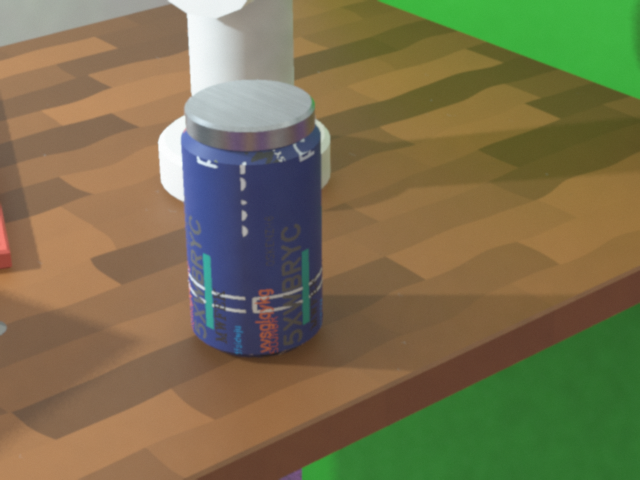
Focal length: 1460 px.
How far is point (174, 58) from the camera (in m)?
1.293
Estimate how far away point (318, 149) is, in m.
0.820
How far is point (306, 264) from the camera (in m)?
0.838
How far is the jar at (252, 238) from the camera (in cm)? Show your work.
Physical size ~ 16.0 cm
Endpoints: (249, 80), (255, 357)
Apparent size = sqrt((255 - 249)**2 + (357 - 80)**2) = 277 px
Distance from the camera = focal length * physical size / apparent size = 1460 * 16.0 / 277 = 84.3 cm
